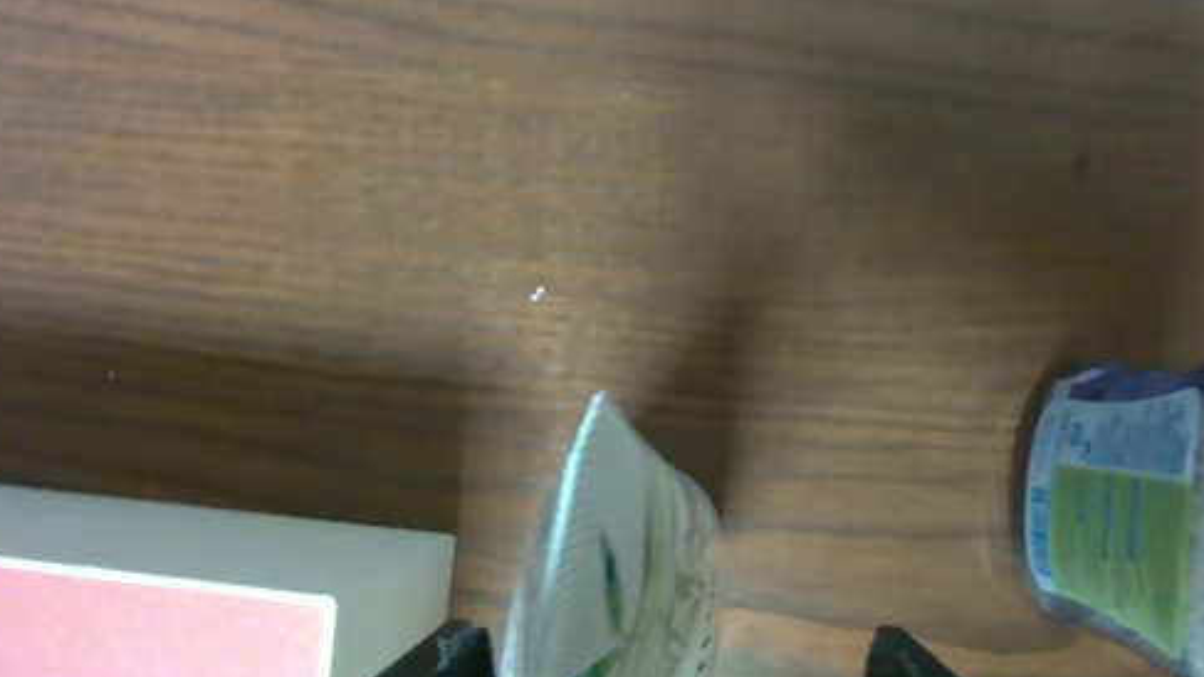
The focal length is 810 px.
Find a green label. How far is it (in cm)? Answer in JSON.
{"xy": [1116, 512], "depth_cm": 19.3}
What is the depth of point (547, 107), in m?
0.27
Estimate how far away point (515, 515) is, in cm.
26.3
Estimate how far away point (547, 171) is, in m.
0.27
